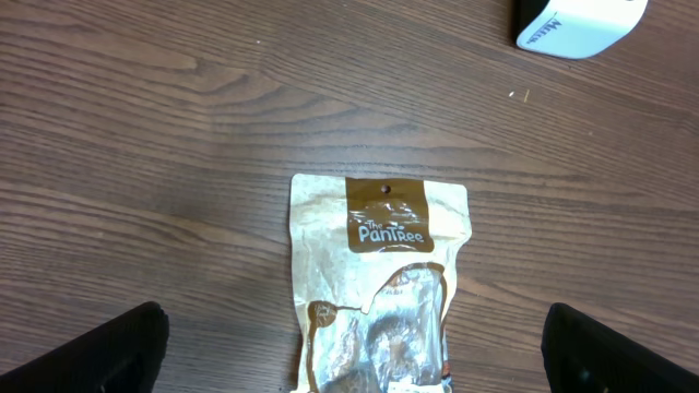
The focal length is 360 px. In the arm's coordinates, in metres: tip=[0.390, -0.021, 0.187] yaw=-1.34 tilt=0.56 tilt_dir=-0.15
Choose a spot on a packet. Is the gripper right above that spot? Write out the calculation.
Packet: pixel (379, 229)
Where the gripper would land: (294, 255)
Error right in the picture ≈ 0.066 m
Error up in the picture ≈ 0.020 m
Picture right, in the arm's axes = (cos(yaw), sin(yaw)) = (cos(-1.34), sin(-1.34)) = (0.229, -0.973)
Picture up, in the arm's axes = (-sin(yaw), cos(yaw)) = (0.973, 0.229)
Move = error right * picture right + error up * picture up = 0.066 * (0.229, -0.973) + 0.020 * (0.973, 0.229) = (0.035, -0.060) m
Goal = tip + move = (0.390, -0.021) + (0.035, -0.060) = (0.425, -0.081) m
Distance to move = sqrt(0.035^2 + (-0.060)^2) = 0.069 m
Lined up (within 0.02 m)? 0.069 >= 0.02, so no
